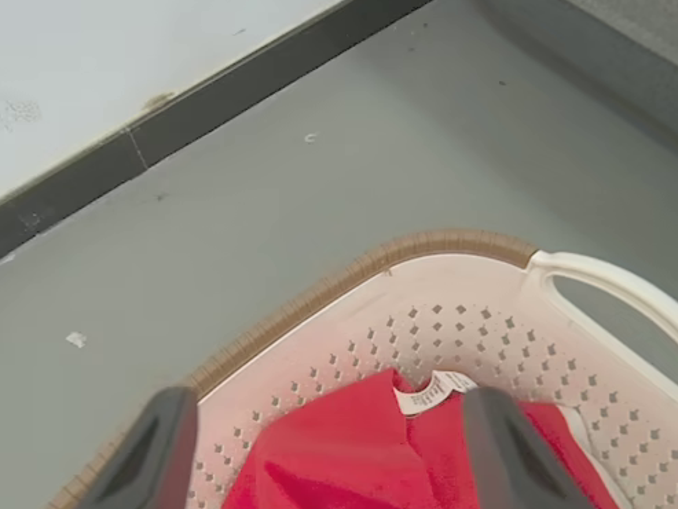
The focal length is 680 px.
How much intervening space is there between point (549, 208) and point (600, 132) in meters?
0.083

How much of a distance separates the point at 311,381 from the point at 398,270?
0.235ft

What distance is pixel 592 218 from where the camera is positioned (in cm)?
48.4

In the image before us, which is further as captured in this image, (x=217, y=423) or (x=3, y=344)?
(x=3, y=344)

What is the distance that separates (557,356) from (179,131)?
0.362m

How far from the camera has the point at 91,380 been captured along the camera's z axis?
0.456m

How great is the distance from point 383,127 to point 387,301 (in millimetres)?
263

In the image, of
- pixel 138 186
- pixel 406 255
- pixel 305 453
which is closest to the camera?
pixel 305 453

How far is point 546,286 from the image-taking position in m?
0.302

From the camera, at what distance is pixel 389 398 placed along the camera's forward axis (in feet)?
1.103

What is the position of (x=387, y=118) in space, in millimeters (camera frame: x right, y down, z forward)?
(40, -110, 560)

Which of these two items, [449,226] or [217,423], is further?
[449,226]

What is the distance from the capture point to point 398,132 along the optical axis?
0.550m

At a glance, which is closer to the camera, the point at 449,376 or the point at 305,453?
the point at 305,453

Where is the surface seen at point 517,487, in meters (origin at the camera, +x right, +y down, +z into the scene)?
(0.024, 0.031, 0.086)

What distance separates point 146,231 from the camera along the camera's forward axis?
1.710ft

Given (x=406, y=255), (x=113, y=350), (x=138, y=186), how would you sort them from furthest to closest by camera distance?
(x=138, y=186), (x=113, y=350), (x=406, y=255)

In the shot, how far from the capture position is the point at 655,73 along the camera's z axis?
16.85 inches

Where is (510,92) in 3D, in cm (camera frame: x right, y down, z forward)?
(14.1, -13.1, 55.9)

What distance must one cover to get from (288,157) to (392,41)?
0.503 ft

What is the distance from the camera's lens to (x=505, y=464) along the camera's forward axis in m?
0.090

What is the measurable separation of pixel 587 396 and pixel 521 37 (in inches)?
14.52

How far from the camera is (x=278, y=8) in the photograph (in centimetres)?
54.1
